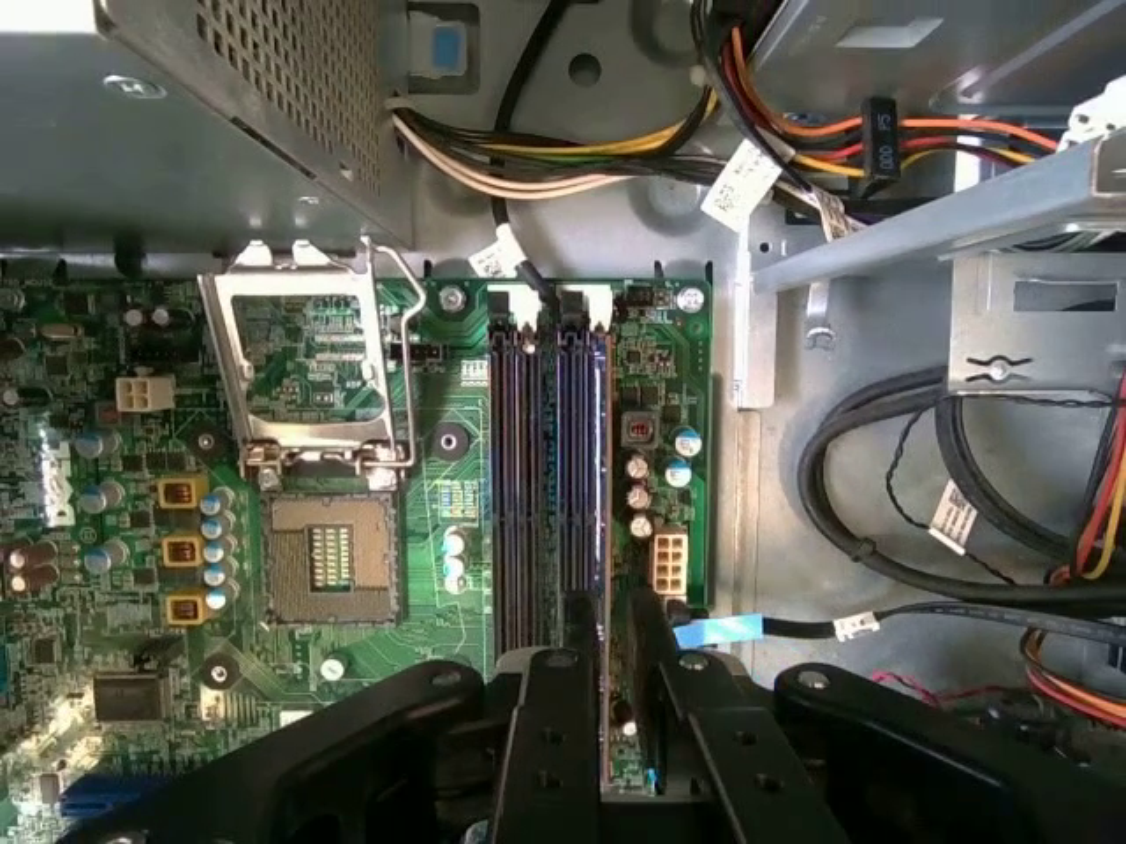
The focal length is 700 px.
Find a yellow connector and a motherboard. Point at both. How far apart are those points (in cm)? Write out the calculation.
Yellow connector: at (178, 493), depth ≈ 20.9 cm
Motherboard: at (284, 491), depth ≈ 21.4 cm
Difference across the image ≈ 3.0 cm
Depth difference = 21.4 - 20.9 = 0.5 cm
Total distance = √(difference across the image² + depth difference²) = √(3.0² + 0.5²) = 3.0 cm
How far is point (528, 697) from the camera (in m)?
0.104
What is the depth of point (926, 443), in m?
0.232
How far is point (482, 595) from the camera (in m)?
0.221
